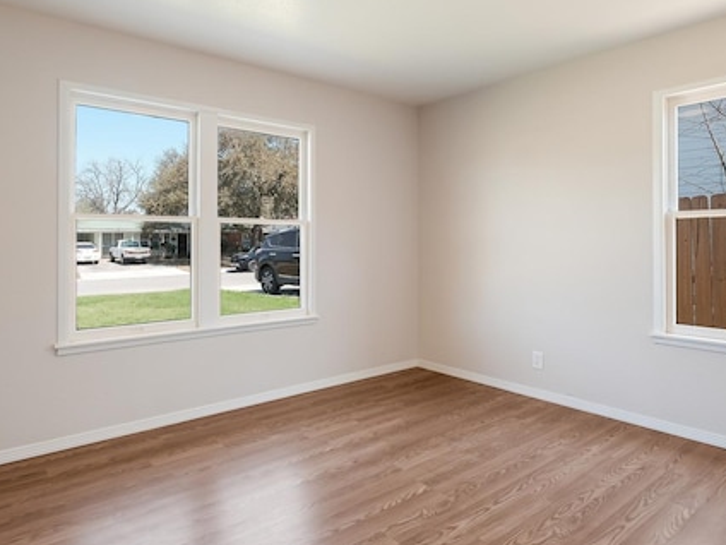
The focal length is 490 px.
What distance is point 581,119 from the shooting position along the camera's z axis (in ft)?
12.6

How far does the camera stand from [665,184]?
138 inches

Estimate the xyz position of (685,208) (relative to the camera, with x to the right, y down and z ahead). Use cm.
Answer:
(214, -44, 348)

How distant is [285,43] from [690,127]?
2806mm

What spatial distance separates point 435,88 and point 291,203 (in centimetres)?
167

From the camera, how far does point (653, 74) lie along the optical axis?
346cm

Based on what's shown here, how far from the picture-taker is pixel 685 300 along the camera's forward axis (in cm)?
353

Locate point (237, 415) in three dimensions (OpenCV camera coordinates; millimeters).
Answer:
(-947, 1053, 3563)

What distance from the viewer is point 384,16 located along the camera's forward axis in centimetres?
296

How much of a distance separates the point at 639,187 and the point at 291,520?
3112mm

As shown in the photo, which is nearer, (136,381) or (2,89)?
(2,89)

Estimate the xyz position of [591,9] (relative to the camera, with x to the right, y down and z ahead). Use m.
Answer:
(1.35, -1.58, 2.99)

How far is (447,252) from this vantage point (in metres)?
4.83

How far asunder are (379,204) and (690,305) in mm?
2508

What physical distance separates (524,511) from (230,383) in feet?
7.16

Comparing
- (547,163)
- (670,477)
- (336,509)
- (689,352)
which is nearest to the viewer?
(336,509)

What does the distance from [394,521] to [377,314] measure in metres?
2.55

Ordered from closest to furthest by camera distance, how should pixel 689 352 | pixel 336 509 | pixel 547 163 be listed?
pixel 336 509 < pixel 689 352 < pixel 547 163

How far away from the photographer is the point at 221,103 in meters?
3.52

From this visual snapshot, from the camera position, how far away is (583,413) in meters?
3.85

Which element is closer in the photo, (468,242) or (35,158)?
(35,158)

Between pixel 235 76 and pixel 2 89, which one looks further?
pixel 235 76

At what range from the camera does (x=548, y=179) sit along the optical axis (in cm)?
405
